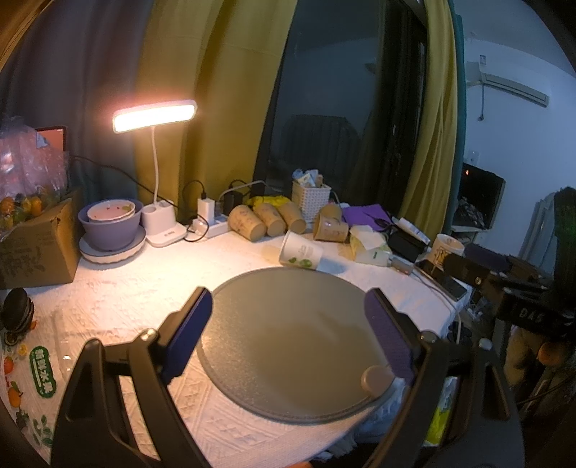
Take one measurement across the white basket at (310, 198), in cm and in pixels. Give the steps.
True size ≈ 11.3 cm
Opposite edges: (307, 222), (311, 187)
Size in the image = √((311 - 307)² + (222 - 187)²) = 35 px
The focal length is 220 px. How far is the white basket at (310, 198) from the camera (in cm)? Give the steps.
Distance = focal length · true size / size in the image = 220 · 11.3 / 35 = 71.0 cm
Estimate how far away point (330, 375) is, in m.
0.238
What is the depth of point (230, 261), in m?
0.459
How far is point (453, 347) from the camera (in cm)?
6.3
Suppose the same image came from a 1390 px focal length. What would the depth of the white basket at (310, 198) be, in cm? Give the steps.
Distance = focal length · true size / size in the image = 1390 · 11.3 / 35 = 448.8 cm
